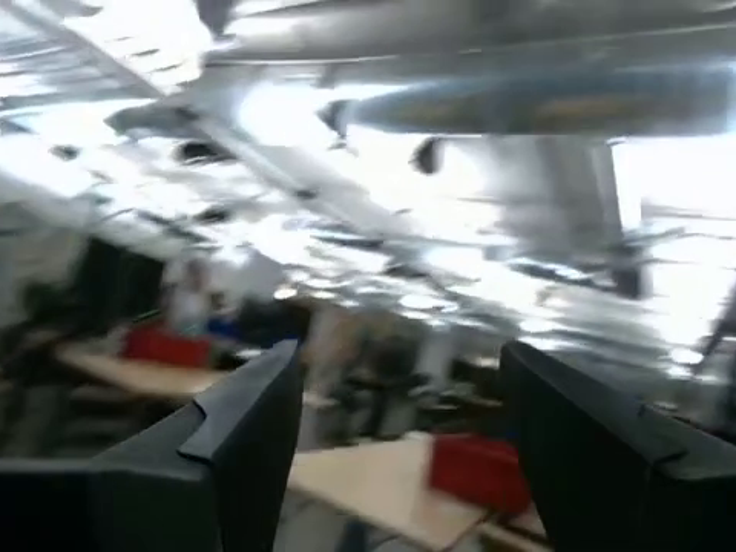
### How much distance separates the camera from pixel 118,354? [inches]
127.3

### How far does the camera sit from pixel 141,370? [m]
2.948

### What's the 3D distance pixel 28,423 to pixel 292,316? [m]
2.443

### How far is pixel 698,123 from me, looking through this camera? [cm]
236.1

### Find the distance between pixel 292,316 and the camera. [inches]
202.5

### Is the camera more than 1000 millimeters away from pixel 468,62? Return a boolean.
true

